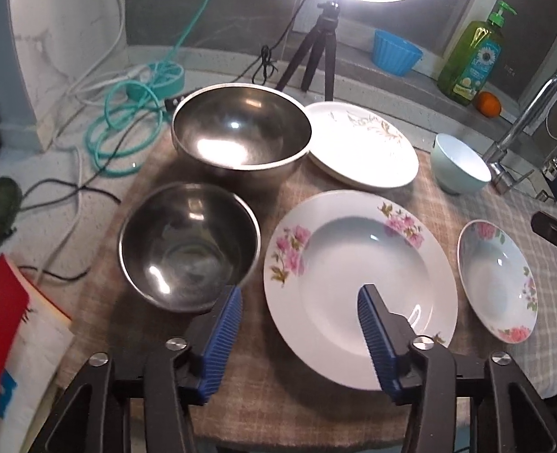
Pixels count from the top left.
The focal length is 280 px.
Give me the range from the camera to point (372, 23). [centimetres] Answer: 48.1 centimetres, roughly.
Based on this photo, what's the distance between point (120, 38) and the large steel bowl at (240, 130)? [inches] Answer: It comes to 17.0 inches.
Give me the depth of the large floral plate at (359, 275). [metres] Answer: It's 0.264 metres away.
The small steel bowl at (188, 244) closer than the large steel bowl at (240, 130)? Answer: Yes.
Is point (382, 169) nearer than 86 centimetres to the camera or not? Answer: Yes.
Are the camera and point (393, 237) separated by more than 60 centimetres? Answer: No.
